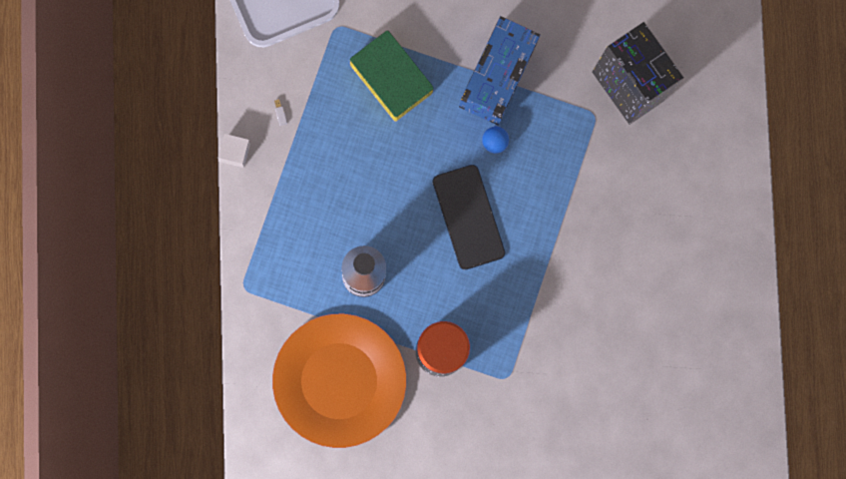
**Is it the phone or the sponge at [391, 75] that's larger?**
Looking at the phone and the sponge at [391, 75], the one that is larger in reality is the phone.

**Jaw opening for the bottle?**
Side to side, the width of the bottle is about 0.06 meters.

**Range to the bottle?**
The photo places the bottle at a depth of 2.44 meters.

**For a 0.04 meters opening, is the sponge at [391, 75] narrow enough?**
no

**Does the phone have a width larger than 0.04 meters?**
yes

